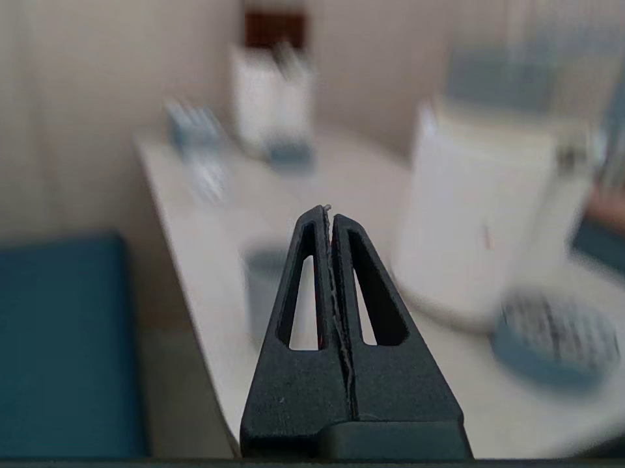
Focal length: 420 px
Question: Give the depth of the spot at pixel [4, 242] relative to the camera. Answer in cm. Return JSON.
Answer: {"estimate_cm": 116.5}

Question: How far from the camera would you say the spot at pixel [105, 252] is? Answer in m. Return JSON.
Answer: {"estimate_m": 1.135}

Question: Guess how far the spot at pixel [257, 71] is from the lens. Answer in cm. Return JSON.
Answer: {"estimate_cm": 103.6}

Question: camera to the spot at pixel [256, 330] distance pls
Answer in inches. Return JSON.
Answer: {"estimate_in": 18.7}

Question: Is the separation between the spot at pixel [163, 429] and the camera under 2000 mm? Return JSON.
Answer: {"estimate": true}

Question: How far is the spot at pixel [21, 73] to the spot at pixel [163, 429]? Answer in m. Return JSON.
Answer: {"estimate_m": 1.012}

